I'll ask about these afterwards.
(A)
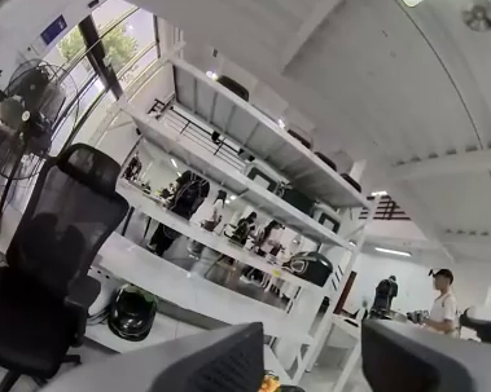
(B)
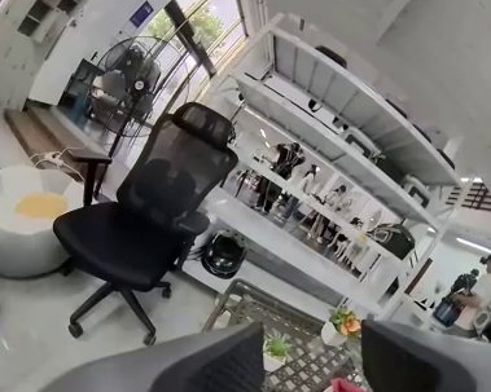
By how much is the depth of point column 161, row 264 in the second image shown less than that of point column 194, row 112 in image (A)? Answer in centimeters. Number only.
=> 101
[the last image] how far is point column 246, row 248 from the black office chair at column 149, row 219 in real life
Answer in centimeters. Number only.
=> 82
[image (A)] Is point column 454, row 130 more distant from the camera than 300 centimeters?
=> No
